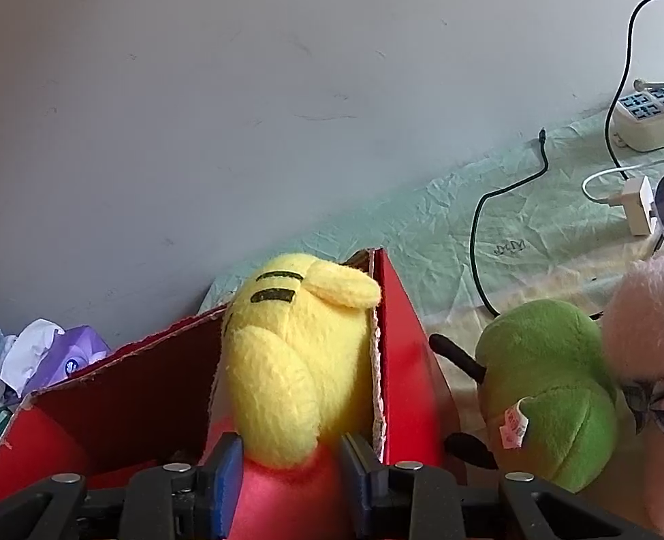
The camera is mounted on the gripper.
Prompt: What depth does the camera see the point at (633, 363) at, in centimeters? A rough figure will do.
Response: 17 cm.

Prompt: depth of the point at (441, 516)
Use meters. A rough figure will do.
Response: 0.08 m.

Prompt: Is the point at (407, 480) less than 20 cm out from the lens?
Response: Yes.

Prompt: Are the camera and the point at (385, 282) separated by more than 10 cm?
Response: Yes.

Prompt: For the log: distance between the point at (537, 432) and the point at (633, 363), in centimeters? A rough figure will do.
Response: 5 cm.

